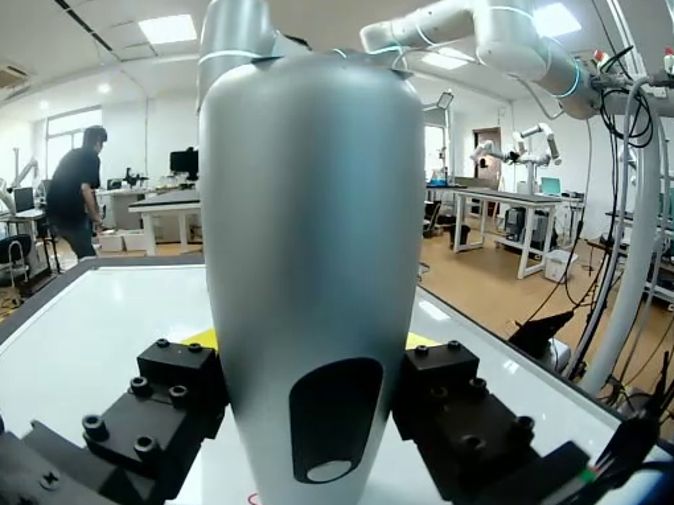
The spot at pixel (464, 184) sits deeper in the scene than the probe at (311, 249), by 461 centimeters.
The spot at pixel (424, 85) sits deeper in the scene than the spot at pixel (497, 393), by 399 centimeters.
The spot at pixel (459, 352) sits deeper in the scene than the spot at pixel (332, 118), by 3 centimeters.
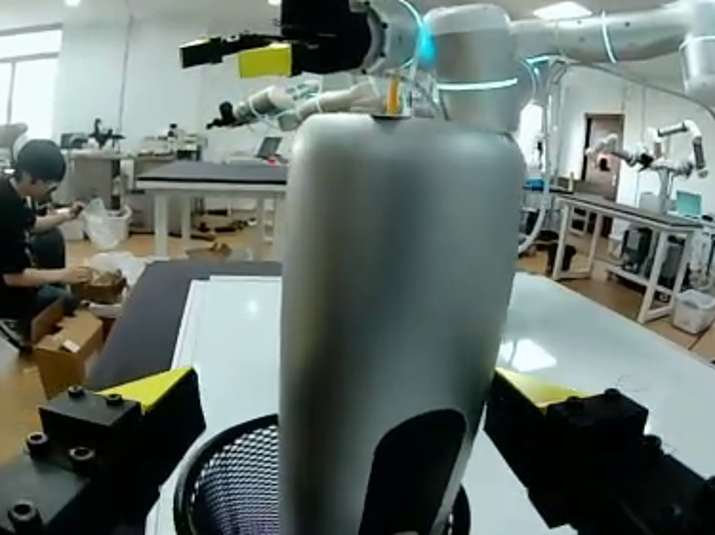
The spot at pixel (130, 145) sits deeper in the scene than the spot at pixel (393, 317), by 389 centimeters.
The spot at pixel (117, 187) sits deeper in the scene than the inspection probe at (389, 267), by 323 centimeters.
The spot at pixel (216, 248) sits deeper in the scene than the spot at pixel (325, 414), by 221 centimeters.
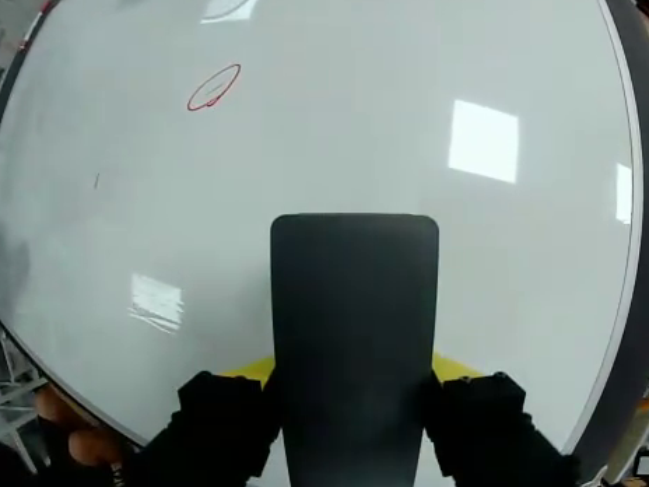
The spot at pixel (143, 226) sits deeper in the scene than the spot at pixel (474, 153), by 3 centimeters.
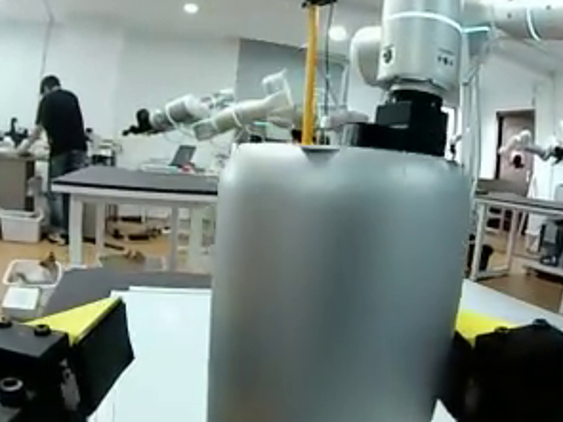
The spot at pixel (159, 58) sits deeper in the scene than the probe at (338, 348), by 448 centimeters.
